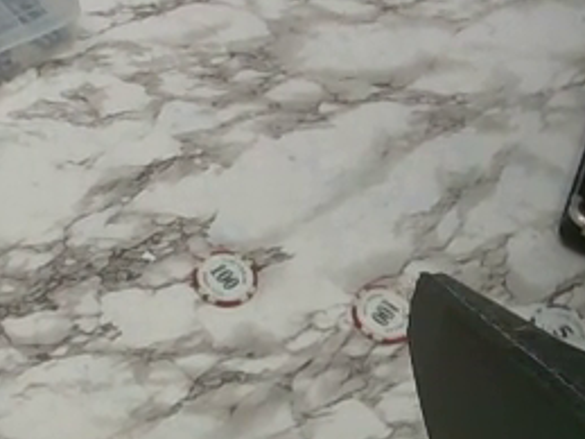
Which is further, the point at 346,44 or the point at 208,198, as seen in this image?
the point at 346,44

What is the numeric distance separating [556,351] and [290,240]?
0.467 metres

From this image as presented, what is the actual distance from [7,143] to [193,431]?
238mm

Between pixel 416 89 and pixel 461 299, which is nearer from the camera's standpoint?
pixel 461 299

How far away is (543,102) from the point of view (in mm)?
698

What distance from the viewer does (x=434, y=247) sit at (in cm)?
59.6

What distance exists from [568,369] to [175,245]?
0.469 metres

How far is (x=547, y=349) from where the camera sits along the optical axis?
4.42 inches

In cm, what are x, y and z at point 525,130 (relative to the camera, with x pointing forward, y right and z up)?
(67.5, 16.9, 6.6)

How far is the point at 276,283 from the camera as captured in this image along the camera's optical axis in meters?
0.557

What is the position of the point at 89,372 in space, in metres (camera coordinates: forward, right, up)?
(0.499, -0.116, -0.087)

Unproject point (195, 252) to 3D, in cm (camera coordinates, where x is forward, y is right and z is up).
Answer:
(56.0, -6.2, -2.0)

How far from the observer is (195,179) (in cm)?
59.4

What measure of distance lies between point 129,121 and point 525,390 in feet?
1.763

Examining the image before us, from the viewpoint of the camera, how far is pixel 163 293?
53.9 cm

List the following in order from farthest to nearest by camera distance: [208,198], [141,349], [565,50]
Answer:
1. [565,50]
2. [208,198]
3. [141,349]

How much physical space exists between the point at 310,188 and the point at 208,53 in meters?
0.144

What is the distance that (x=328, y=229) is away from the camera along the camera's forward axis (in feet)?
1.934

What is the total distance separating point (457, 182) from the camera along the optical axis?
24.96 inches

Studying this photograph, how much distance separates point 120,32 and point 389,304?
29.4 centimetres

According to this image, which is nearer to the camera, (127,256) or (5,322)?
(5,322)

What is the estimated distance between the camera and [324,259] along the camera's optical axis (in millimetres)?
574

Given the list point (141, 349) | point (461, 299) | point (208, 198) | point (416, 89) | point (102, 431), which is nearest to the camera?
point (461, 299)
